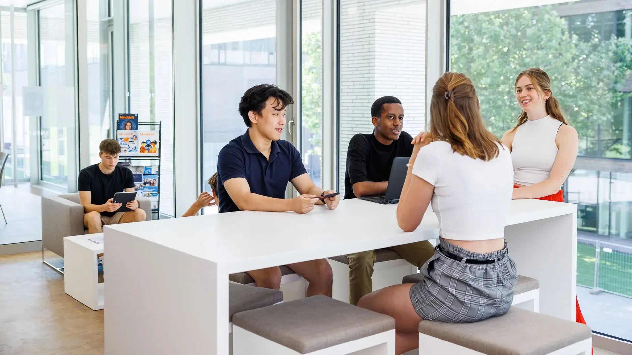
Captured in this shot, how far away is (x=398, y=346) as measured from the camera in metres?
2.34

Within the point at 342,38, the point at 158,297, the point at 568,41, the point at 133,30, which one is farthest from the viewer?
the point at 133,30

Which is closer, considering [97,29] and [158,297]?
[158,297]

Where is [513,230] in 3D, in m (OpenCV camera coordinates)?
(1.03, 0.27, 3.12)

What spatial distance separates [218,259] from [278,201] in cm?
97

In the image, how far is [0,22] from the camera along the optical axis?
221 inches

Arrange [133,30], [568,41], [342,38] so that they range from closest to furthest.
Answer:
1. [568,41]
2. [342,38]
3. [133,30]

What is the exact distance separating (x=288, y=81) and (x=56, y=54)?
2.30 m

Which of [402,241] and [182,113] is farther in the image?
[182,113]

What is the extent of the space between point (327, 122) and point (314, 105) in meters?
0.28

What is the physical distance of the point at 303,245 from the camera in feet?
6.48

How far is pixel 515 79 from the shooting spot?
3982mm

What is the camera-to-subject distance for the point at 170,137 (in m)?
6.67

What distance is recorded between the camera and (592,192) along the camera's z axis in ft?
11.7

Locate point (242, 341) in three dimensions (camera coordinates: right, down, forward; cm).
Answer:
(-25, 56, 205)

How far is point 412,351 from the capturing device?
2885mm

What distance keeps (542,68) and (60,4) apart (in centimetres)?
462

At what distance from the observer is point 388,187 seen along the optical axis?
9.55ft

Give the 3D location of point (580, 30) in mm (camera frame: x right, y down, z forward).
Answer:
(1584, -883, 3588)

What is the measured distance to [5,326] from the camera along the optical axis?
361 centimetres

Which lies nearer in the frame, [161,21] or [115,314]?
[115,314]

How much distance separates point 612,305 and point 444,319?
6.39 ft

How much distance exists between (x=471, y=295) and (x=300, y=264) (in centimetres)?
104
